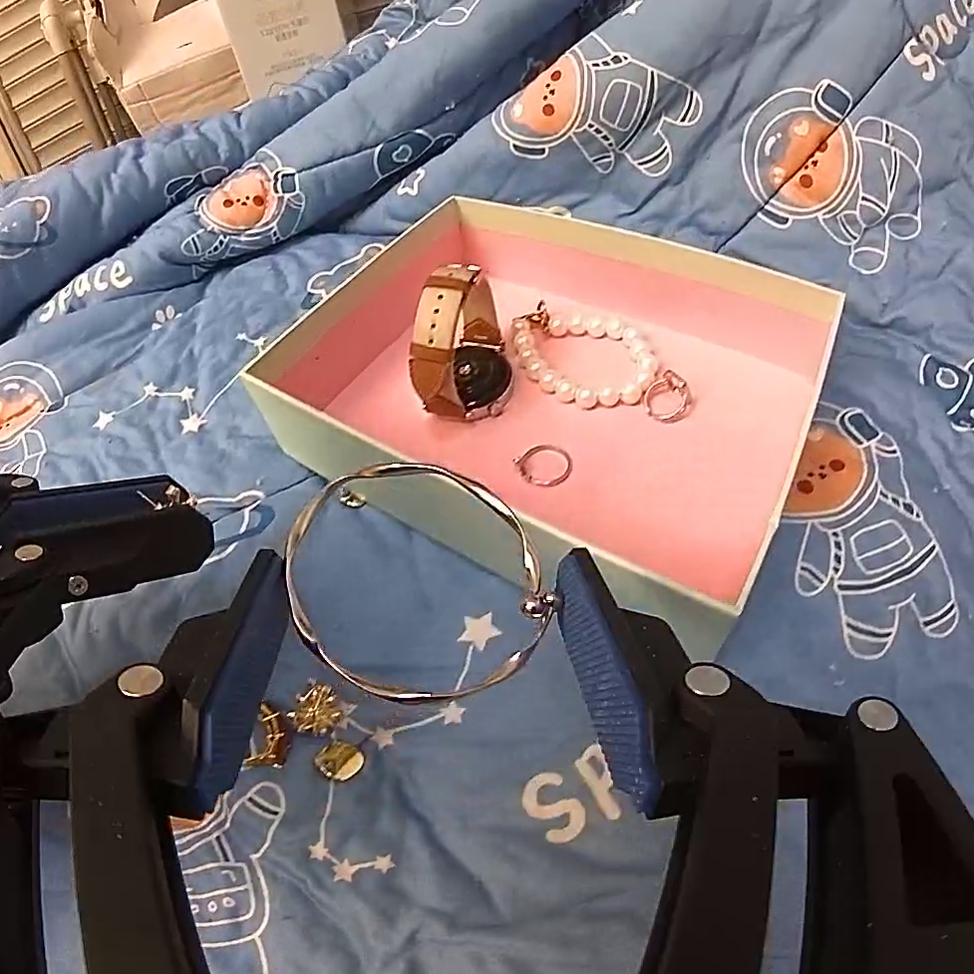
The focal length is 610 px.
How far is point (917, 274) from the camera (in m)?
0.23
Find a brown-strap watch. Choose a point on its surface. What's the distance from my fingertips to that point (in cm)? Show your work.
Where the fingertips would meet: pixel (425, 570), depth ≈ 12.9 cm
Brown-strap watch: pixel (441, 377), depth ≈ 23.3 cm
Ahead = object depth − fingertip depth = 23.3 − 12.9 = 10.4 cm
Right of the fingertips ≈ 0.7 cm
Down from the fingertips ≈ -4.6 cm
Total distance = √(ahead² + right² + down²) = √(10.4² + 0.7² + (-4.6)²) = 11.4 cm
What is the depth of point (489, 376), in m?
0.26
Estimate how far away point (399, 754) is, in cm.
17.0
